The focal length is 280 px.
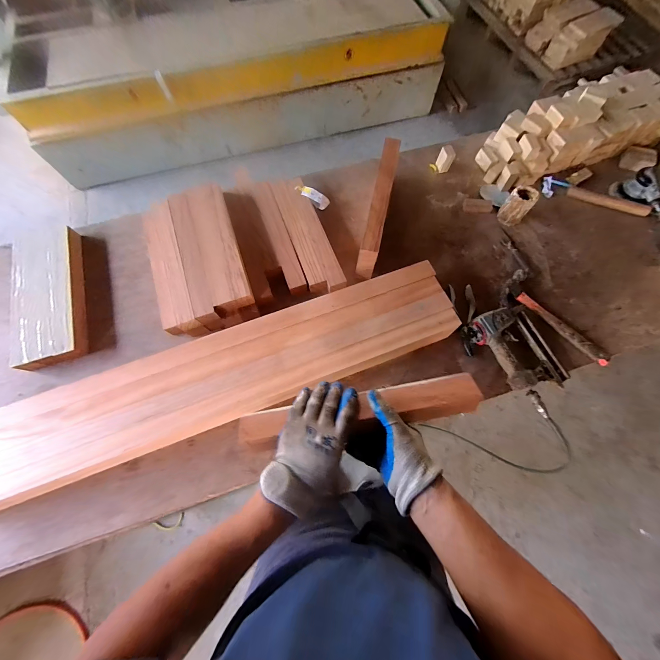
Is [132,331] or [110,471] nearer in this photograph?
[110,471]

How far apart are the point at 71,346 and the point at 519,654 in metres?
0.959

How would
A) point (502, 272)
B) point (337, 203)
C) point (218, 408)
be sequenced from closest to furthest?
point (218, 408) < point (502, 272) < point (337, 203)

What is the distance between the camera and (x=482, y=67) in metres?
2.021

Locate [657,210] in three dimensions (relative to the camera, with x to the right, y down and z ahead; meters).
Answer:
(0.886, -0.324, 0.756)

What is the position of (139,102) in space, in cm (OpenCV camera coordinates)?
(-102.4, -122.4, 150.8)

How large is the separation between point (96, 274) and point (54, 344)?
0.225 metres

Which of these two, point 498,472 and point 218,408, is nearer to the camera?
point 218,408

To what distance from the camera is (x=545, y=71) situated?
1.788 meters

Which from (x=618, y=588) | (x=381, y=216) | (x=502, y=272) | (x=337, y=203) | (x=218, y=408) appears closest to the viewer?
(x=218, y=408)

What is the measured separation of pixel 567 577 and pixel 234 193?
192.9cm

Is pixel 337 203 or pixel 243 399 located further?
pixel 337 203

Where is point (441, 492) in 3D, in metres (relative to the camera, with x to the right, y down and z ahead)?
(0.142, 0.205, 0.354)

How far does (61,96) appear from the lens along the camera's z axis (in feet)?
4.762

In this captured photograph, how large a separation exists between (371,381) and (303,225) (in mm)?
460

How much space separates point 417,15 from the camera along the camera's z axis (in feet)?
5.442

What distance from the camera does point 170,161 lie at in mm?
1778

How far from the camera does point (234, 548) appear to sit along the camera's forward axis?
338mm

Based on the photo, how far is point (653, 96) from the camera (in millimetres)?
807

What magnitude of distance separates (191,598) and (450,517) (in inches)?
12.04

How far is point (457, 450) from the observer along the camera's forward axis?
1.281 metres

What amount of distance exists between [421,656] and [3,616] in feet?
6.572

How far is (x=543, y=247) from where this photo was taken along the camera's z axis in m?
0.792
